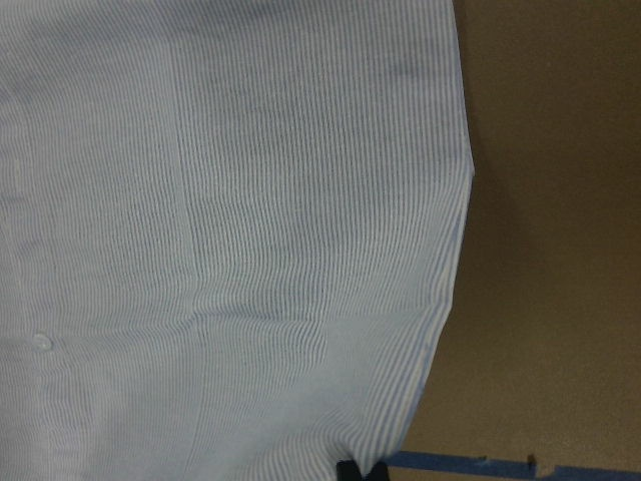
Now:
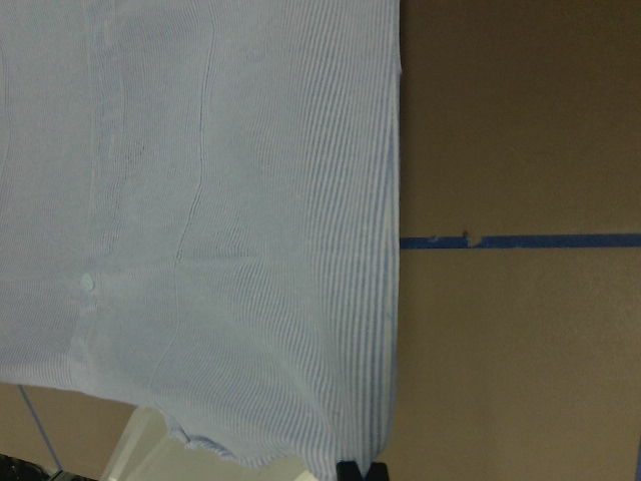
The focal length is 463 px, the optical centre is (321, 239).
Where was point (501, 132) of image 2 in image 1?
[595, 324]
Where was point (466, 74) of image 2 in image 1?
[550, 241]
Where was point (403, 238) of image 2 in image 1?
[435, 455]
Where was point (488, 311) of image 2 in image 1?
out of view
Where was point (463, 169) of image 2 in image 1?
[535, 368]
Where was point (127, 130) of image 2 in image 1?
[41, 253]
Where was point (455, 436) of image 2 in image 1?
out of view
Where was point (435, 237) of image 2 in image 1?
[484, 459]
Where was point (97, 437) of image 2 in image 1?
out of view
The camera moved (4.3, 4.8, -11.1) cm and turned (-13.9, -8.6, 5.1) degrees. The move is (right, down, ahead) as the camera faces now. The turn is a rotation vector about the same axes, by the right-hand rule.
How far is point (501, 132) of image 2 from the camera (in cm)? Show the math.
Match in image 1: (595, 324)
Lens distortion: small
Corrected for the turn = (595, 324) rotated by (13.9, 8.6, -5.1) degrees = (698, 183)
Shift in x = 698 − 501 = 197 px
Pixels from centre = 698 − 321 = 377 px
Depth = (focal length × move right − pixels from centre × move ahead) / shift = (463 × 4.3 − 377 × (-11.1)) / 197 = (1990.9 − (-4184.7)) / 197 = 6175.6 / 197 = 31.3 cm
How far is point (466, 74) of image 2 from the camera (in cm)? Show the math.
Match in image 1: (550, 241)
Lens distortion: small
Corrected for the turn = (550, 241) rotated by (13.9, 8.6, -5.1) degrees = (649, 94)
Shift in x = 649 − 466 = 183 px
Pixels from centre = 649 − 321 = 328 px
Depth = (focal length × move right − pixels from centre × move ahead) / shift = (463 × 4.3 − 328 × (-11.1)) / 183 = (1990.9 − (-3640.8)) / 183 = 5631.7 / 183 = 30.8 cm
